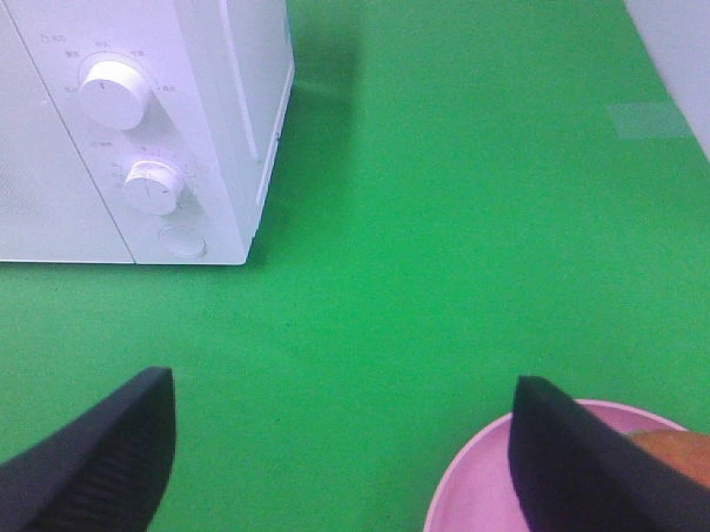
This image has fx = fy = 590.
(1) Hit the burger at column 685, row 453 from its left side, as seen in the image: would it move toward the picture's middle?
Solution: no
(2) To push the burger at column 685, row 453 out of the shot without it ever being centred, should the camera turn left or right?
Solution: left
